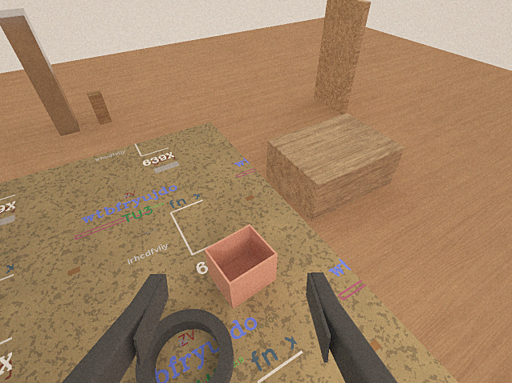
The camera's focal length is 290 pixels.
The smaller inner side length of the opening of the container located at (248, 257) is 0.058 m.
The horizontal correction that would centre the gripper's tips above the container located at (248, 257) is 0.144 m.
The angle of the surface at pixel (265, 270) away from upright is 0°.
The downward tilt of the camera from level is 43°.
